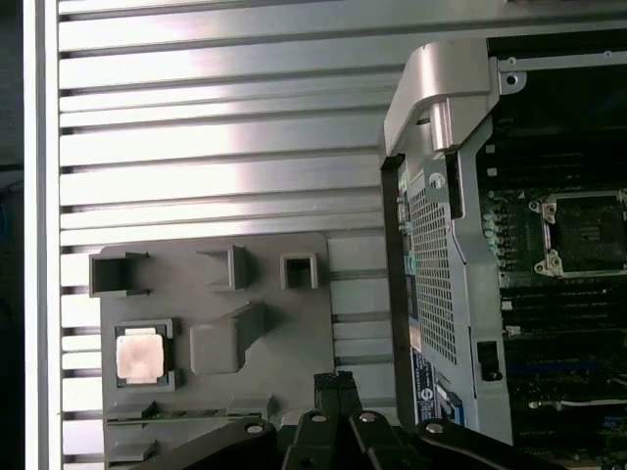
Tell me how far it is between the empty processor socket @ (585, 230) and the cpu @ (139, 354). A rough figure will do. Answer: 41 cm
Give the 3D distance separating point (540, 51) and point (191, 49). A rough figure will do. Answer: 32 cm
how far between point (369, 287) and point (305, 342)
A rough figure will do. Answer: 8 cm
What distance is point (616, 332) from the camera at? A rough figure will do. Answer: 34 cm
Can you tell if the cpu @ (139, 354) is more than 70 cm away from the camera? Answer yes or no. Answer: no
